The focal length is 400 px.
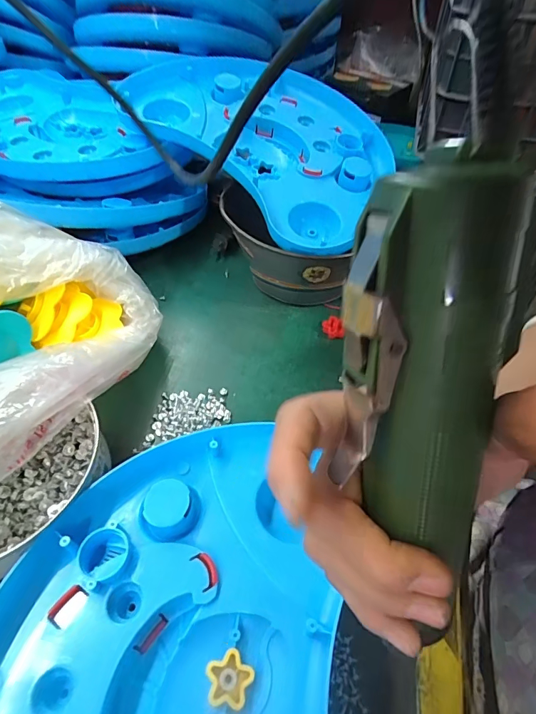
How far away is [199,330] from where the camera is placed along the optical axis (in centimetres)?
43.8

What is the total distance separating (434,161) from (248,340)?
41.6 cm

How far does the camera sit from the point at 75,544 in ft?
0.85

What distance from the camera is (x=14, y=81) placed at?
1.809 feet

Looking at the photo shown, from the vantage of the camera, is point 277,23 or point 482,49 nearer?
point 482,49

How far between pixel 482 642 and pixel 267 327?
0.32 meters

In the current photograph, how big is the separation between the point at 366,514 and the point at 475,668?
0.21 metres

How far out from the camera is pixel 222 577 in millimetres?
251

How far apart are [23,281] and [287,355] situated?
10.05 inches

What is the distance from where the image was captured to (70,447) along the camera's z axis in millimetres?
317

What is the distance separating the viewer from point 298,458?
0.14 metres

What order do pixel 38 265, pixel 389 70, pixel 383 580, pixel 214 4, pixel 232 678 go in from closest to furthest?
1. pixel 383 580
2. pixel 232 678
3. pixel 38 265
4. pixel 214 4
5. pixel 389 70

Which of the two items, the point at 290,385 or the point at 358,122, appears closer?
the point at 290,385

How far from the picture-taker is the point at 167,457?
29.6 centimetres

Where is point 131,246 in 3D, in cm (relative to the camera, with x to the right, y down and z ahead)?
(-16.7, -13.6, 48.8)

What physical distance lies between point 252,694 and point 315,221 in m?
0.40

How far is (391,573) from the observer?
0.14 metres

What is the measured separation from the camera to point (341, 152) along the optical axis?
0.46 m

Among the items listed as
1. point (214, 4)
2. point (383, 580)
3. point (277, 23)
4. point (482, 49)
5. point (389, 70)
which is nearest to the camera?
point (383, 580)

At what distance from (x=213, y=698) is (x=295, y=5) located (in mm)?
729

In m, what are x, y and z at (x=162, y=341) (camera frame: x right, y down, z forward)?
(-0.116, -0.017, 0.438)

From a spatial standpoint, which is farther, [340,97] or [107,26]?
[107,26]

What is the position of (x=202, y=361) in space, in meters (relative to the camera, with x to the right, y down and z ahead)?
(-0.067, 0.005, 0.412)
